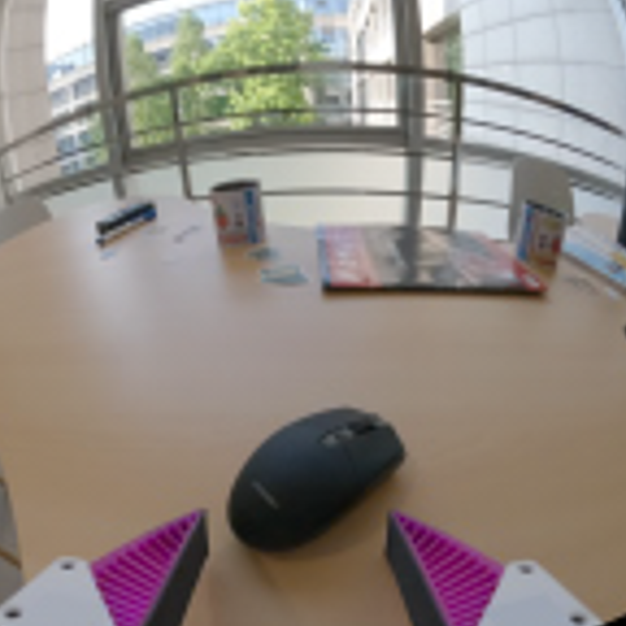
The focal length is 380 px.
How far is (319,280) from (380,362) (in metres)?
0.15

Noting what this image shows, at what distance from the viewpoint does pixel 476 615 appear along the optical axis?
0.223 ft

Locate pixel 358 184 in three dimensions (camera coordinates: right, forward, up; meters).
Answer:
(0.225, 1.794, 0.638)

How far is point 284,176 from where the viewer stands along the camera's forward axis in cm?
178.7

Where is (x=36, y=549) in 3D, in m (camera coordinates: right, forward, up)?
(-0.177, 0.155, -0.141)

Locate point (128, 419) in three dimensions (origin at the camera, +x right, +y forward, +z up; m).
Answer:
(-0.140, 0.256, -0.077)

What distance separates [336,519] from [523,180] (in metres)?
1.48

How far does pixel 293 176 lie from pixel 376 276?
59.57 inches

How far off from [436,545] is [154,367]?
272 mm

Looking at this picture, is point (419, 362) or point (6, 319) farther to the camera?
point (6, 319)

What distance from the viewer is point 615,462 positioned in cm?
20.0

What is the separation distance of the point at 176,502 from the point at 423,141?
1.84m

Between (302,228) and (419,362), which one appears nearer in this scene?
(419,362)

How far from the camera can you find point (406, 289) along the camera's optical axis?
0.41 meters

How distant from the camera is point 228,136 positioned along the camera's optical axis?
1711 mm

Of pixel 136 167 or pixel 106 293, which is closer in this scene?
pixel 106 293

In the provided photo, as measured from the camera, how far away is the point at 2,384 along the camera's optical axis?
29.6 centimetres

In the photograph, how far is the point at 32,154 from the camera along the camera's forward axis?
1693 millimetres

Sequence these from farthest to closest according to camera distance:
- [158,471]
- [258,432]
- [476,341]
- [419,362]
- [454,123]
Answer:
1. [454,123]
2. [476,341]
3. [419,362]
4. [258,432]
5. [158,471]

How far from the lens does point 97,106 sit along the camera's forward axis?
5.106 feet

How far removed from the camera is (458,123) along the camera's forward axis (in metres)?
1.51

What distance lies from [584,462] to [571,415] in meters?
0.05

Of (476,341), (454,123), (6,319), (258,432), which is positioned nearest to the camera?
(258,432)
